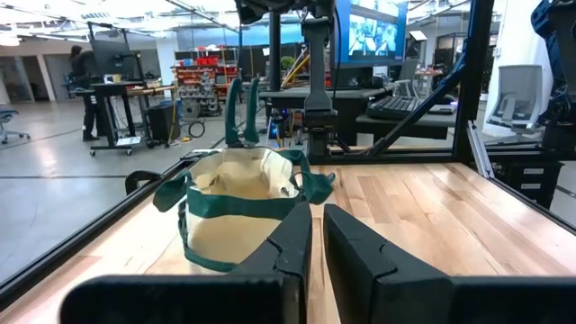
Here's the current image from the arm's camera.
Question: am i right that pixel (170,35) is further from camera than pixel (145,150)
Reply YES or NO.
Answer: YES

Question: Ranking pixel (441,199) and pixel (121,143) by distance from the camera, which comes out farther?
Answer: Between pixel (441,199) and pixel (121,143), the one lying at greater depth is pixel (121,143).

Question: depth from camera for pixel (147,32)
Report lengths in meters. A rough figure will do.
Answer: The distance from the camera to pixel (147,32) is 4.3m.

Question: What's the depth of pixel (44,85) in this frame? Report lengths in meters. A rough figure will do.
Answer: Pixel (44,85) sits 4.6m from the camera.

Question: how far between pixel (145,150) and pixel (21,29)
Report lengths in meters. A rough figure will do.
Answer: A straight line from pixel (145,150) to pixel (21,29) would be 3.2m long.

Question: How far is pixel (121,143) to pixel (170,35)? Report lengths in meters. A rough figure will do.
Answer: The segment joining pixel (121,143) and pixel (170,35) has a length of 2.0m.

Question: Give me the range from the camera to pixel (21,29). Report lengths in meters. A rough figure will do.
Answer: Looking through the camera, pixel (21,29) is about 4.3m away.

